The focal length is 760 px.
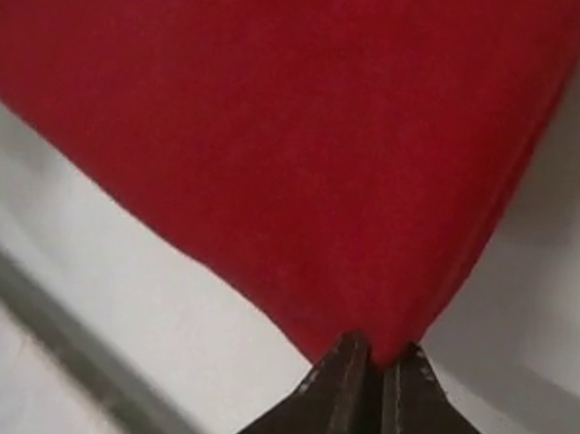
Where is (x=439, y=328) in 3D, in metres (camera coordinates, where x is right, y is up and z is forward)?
(0.036, -0.027, 0.181)

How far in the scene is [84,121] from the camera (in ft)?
0.857

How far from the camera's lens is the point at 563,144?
0.488 feet

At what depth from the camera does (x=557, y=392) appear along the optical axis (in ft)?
0.509

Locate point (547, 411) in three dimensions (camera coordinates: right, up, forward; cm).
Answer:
(5.6, -4.3, 15.8)

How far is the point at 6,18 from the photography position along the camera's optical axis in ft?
0.962

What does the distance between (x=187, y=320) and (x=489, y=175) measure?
160 mm

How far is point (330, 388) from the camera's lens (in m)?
0.113

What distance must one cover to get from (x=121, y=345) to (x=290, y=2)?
18.1 centimetres

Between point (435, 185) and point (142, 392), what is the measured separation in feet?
0.659

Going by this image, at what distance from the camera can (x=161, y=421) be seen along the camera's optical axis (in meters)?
0.302

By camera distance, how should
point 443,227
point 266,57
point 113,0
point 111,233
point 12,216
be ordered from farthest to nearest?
1. point 12,216
2. point 111,233
3. point 113,0
4. point 266,57
5. point 443,227

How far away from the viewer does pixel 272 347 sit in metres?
0.237

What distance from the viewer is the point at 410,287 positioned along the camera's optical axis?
0.479ft

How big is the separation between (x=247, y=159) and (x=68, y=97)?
0.311 ft

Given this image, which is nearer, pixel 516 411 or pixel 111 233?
pixel 516 411

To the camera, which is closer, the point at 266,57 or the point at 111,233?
the point at 266,57

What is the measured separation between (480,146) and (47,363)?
29.6cm

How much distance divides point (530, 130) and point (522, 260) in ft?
0.106

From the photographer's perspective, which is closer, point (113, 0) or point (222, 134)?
point (222, 134)

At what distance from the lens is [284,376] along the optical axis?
0.234 metres

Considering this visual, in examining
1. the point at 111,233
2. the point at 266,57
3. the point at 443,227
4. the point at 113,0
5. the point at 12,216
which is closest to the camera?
the point at 443,227

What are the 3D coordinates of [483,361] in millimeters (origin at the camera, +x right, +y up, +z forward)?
(45, -34, 171)
